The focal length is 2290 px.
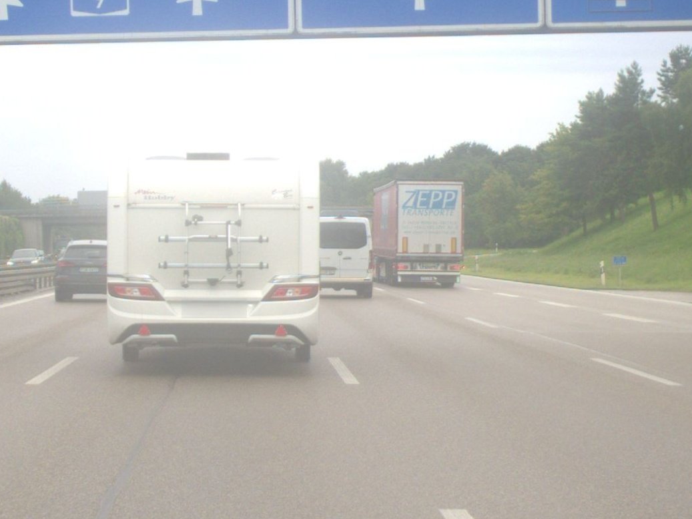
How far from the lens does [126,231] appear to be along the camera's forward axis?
978 inches

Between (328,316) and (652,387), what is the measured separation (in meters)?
3.57

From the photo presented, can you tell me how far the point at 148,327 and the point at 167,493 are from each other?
11.0 m

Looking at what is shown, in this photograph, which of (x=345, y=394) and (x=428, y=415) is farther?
(x=345, y=394)

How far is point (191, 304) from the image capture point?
24.9 m

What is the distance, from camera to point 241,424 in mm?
19301

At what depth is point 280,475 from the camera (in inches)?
592

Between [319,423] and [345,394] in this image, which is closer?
[319,423]

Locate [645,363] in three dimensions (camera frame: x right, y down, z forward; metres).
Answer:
(3.78, 1.31, 28.98)

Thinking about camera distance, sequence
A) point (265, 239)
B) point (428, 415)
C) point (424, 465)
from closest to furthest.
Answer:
1. point (424, 465)
2. point (428, 415)
3. point (265, 239)

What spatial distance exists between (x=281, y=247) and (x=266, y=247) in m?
0.17

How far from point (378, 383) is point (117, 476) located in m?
10.3

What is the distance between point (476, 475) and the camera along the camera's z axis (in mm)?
15084

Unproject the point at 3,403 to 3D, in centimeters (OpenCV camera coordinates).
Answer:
(-324, 135, 2152)

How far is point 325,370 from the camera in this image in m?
27.4

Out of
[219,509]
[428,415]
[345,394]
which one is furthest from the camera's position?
[345,394]

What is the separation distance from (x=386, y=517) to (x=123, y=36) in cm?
2915

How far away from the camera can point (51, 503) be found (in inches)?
526

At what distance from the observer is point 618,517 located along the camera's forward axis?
12.9 meters

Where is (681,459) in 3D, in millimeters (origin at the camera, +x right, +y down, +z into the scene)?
(2390, 1421, 16386)

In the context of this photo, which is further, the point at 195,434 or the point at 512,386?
the point at 512,386

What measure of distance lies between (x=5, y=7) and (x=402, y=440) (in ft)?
82.0

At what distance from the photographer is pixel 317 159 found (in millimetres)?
25268
